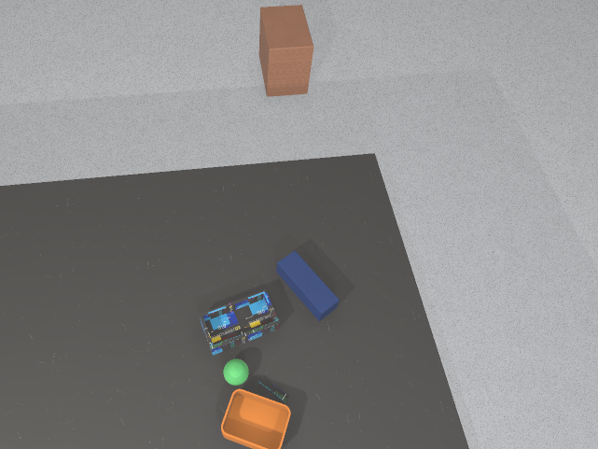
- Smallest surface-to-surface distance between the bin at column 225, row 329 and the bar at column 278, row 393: 0.07 metres
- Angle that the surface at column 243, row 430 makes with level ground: 0 degrees
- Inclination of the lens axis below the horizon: 59 degrees
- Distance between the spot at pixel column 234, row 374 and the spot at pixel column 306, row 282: 0.22 metres
